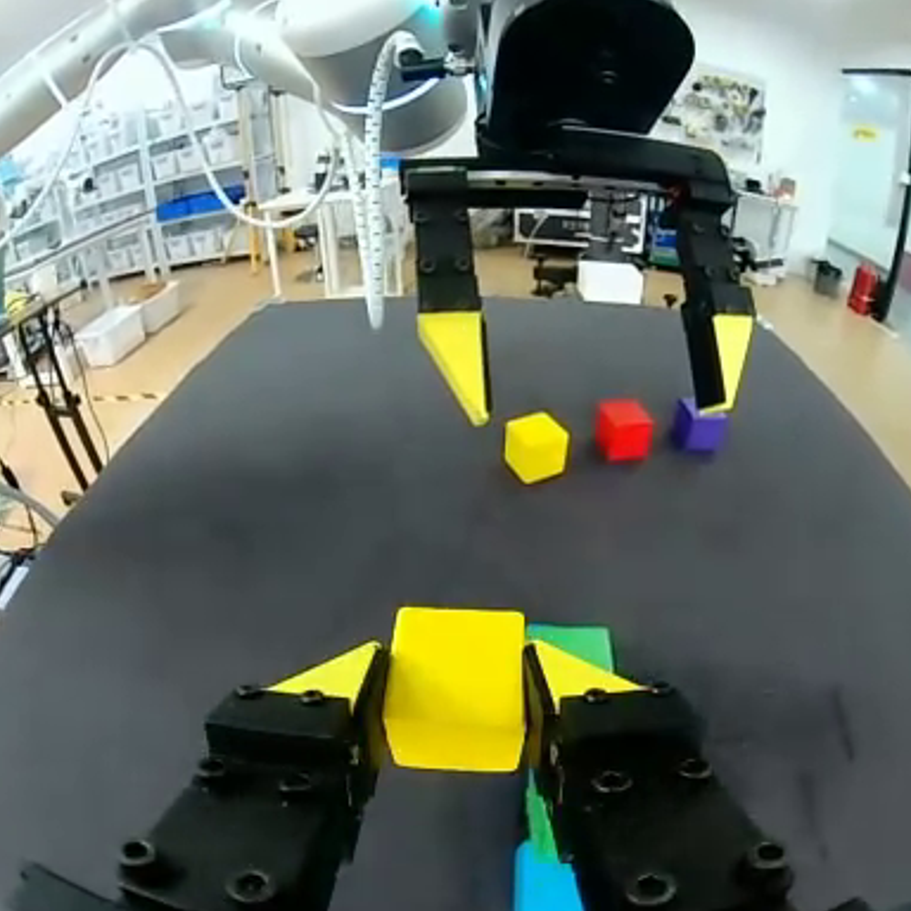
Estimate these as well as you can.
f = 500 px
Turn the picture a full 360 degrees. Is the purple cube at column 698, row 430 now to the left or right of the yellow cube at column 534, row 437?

Right.

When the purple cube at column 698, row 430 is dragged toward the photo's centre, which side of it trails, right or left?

Right.

